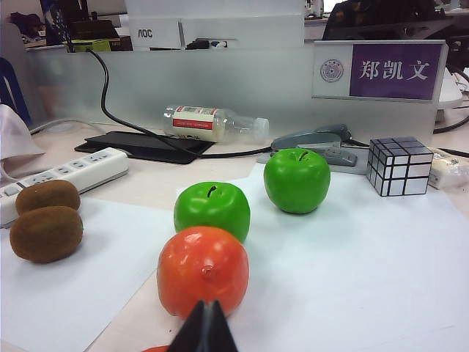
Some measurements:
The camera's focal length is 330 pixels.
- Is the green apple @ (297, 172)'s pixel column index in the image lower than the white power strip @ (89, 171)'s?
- No
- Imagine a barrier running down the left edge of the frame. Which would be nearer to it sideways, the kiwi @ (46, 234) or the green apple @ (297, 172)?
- The kiwi
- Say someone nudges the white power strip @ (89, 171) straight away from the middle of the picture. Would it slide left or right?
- Left
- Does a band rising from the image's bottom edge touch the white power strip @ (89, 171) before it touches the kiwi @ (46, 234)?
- No
